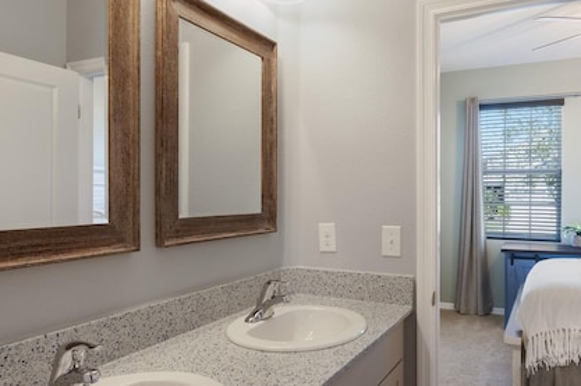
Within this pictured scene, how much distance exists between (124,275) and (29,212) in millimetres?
318

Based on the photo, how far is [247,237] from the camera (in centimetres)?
181

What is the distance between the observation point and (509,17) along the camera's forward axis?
3.40 metres

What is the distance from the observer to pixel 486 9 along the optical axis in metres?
1.67

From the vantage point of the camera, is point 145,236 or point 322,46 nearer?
point 145,236

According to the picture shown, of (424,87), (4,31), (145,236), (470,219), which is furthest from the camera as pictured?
(470,219)

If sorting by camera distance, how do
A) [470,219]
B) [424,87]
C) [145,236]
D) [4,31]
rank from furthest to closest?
[470,219]
[424,87]
[145,236]
[4,31]

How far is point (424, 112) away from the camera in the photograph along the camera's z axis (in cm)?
177

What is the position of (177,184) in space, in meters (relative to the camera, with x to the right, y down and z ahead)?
(-0.34, -0.03, 1.47)

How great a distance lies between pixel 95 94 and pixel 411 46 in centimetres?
116

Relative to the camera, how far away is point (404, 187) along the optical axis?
182cm

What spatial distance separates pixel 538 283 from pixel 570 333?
1.01ft

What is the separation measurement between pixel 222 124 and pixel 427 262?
920 millimetres

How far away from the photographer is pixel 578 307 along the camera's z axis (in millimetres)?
2427

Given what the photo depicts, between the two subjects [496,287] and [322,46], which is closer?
[322,46]

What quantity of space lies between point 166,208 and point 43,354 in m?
0.49

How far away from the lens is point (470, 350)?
12.2 ft

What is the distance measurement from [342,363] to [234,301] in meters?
0.58

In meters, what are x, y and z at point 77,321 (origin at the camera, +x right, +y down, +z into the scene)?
(-0.51, 0.31, 1.18)

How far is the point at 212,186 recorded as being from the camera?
1644 millimetres

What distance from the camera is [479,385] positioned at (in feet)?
10.0

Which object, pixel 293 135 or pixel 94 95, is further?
pixel 293 135

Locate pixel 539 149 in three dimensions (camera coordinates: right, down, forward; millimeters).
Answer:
(2537, -440, 4707)
